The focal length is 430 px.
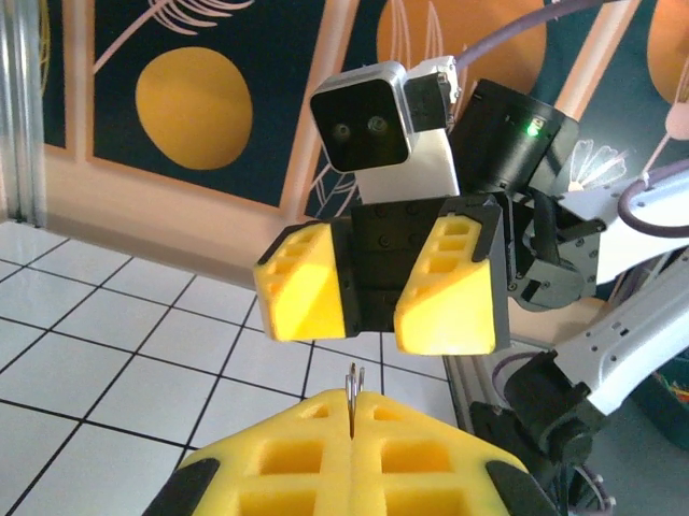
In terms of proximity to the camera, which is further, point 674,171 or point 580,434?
point 580,434

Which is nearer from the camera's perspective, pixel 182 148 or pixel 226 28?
pixel 226 28

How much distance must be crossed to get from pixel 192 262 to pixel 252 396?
0.347 meters

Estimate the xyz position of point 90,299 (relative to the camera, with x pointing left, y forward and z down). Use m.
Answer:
(0.325, 0.547, 0.051)

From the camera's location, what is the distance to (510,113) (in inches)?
9.43

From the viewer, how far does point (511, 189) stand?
0.844 ft

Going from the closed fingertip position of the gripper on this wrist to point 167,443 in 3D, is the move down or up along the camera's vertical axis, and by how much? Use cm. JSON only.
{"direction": "down", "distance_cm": 14.2}

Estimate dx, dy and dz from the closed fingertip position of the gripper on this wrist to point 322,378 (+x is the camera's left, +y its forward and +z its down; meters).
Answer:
(0.027, 0.444, 0.116)

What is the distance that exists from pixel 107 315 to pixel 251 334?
0.592ft

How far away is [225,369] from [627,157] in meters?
0.647

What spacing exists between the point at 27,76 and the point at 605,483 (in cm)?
95.8

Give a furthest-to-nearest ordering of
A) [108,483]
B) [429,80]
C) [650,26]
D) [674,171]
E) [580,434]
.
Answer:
[650,26] → [580,434] → [108,483] → [674,171] → [429,80]

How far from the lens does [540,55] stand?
0.579 m

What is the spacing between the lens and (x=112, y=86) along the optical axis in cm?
63.0

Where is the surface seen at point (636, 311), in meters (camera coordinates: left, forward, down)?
(-0.270, 0.386, 0.047)

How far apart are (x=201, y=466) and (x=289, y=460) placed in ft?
0.053

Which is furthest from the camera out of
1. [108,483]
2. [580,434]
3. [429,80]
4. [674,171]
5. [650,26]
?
[650,26]

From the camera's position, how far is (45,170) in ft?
2.268

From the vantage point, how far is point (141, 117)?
2.126ft

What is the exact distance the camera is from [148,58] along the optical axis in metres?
0.610

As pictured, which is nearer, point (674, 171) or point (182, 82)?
point (674, 171)

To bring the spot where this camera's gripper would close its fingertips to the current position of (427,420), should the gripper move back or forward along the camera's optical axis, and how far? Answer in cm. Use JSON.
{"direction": "back", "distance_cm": 1.7}

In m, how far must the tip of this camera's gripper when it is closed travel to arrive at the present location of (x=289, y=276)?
0.084

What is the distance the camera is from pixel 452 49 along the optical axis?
584 millimetres

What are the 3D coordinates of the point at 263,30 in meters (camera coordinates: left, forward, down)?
(0.110, 0.587, -0.320)

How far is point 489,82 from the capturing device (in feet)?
0.814

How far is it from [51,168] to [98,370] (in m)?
0.416
